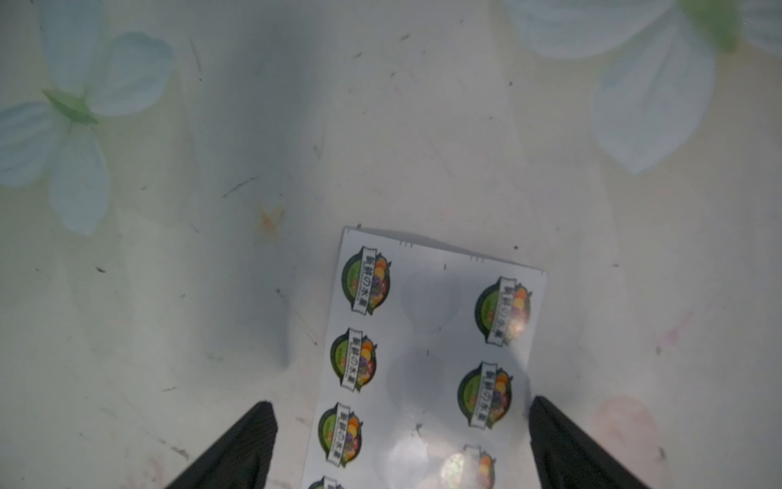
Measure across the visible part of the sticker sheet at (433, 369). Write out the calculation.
Real size: about 8.0 cm
Opposite edges: (322, 357), (530, 380)
Size in pixels = sqrt((530 - 322)^2 + (380 - 357)^2) = 209 px
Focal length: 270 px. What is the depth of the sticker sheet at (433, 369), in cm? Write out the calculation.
Distance from the camera = focal length * real size / size in pixels = 270 * 8.0 / 209 = 10.3 cm
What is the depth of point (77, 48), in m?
0.124
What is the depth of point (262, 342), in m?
0.116
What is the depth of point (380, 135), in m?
0.104
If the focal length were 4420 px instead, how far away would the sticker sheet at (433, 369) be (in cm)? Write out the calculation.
Distance from the camera = focal length * real size / size in pixels = 4420 * 8.0 / 209 = 169.2 cm
